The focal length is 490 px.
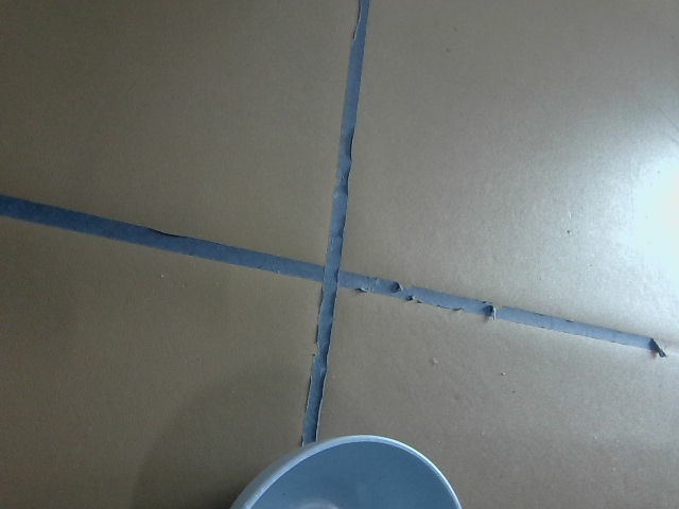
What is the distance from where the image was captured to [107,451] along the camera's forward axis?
23.4cm

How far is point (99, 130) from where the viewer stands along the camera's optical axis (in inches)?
9.99

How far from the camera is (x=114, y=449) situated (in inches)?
9.26

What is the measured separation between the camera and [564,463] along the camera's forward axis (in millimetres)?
356

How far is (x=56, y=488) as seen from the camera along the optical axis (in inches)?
8.76

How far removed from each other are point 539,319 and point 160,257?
0.885 feet

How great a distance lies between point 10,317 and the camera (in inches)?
8.85

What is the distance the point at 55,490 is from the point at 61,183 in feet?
0.47

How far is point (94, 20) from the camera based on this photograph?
0.26 meters

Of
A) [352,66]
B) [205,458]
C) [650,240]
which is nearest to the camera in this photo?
[205,458]

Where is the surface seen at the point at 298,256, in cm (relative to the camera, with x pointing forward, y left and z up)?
(29.2, 2.4, 0.1)

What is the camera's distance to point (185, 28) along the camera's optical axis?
282mm

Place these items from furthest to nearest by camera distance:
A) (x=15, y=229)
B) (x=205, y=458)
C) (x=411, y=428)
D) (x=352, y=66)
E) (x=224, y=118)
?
1. (x=352, y=66)
2. (x=411, y=428)
3. (x=224, y=118)
4. (x=205, y=458)
5. (x=15, y=229)

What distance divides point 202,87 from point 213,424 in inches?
7.32

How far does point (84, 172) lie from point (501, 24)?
33.2cm

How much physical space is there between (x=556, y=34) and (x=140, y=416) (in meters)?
0.44

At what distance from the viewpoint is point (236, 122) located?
28.7 cm

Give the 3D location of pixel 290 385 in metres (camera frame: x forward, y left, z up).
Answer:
(0.277, 0.028, -0.072)

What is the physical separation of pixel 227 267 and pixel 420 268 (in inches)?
5.06

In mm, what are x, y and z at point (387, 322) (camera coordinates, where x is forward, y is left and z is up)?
(311, -30, -41)

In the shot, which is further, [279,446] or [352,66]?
[352,66]

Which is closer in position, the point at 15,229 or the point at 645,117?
the point at 15,229

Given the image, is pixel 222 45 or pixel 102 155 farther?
pixel 222 45
